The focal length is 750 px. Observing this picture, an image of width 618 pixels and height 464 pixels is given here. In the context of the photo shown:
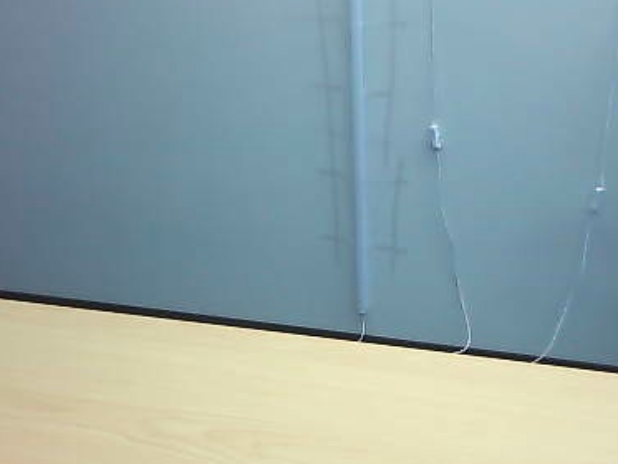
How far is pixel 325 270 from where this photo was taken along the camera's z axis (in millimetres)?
2323

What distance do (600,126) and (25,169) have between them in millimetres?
1766

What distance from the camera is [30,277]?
107.36 inches

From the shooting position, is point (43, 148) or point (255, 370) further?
point (43, 148)

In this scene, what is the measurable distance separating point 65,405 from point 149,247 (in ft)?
5.836

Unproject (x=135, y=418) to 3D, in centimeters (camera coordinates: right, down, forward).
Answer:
(-16.5, 17.8, 72.9)

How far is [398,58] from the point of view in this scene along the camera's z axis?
6.507 ft

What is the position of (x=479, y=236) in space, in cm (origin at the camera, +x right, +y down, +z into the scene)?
(48.2, 1.1, 209.8)

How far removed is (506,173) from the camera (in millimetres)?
1997

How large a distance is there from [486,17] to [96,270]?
1527 mm

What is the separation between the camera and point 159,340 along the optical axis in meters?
0.867

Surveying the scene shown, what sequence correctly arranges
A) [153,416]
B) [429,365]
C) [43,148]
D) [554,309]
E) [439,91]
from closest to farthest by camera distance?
[153,416]
[429,365]
[439,91]
[554,309]
[43,148]

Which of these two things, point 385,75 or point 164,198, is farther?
point 164,198

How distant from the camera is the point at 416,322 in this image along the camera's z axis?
2.294 metres

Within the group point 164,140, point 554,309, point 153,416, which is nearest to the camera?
point 153,416

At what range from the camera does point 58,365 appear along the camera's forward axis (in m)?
0.830

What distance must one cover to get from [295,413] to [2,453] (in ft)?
0.855

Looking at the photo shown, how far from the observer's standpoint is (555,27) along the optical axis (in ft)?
6.004

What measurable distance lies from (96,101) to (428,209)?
103.9cm

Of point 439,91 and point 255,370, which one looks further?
point 439,91

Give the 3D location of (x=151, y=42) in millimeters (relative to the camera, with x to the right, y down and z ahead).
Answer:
(-438, -531, 2205)

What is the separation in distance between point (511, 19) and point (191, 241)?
1.190 metres

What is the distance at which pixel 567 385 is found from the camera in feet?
2.433
